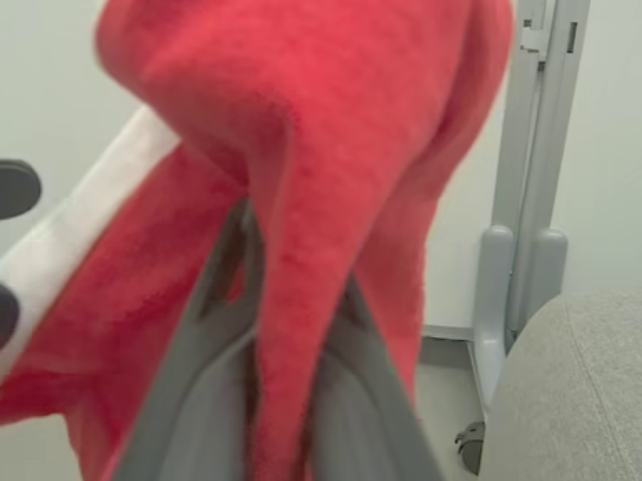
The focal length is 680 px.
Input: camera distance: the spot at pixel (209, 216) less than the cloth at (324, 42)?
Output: nope
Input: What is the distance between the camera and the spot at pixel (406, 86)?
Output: approximately 8.6 centimeters
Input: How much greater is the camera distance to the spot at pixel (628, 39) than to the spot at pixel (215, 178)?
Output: approximately 68.2 centimeters
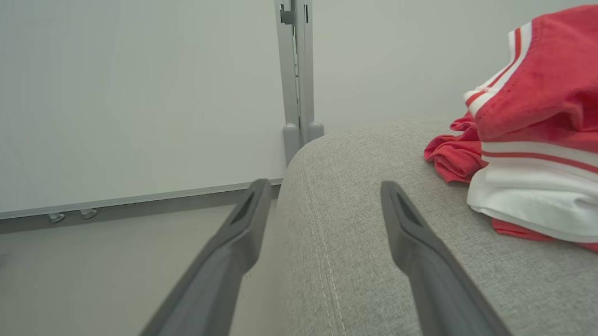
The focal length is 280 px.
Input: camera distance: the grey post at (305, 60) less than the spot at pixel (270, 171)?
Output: yep
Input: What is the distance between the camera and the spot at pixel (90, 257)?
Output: approximately 67.5 centimeters
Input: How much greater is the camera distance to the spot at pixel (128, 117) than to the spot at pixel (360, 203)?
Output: approximately 42.3 centimeters
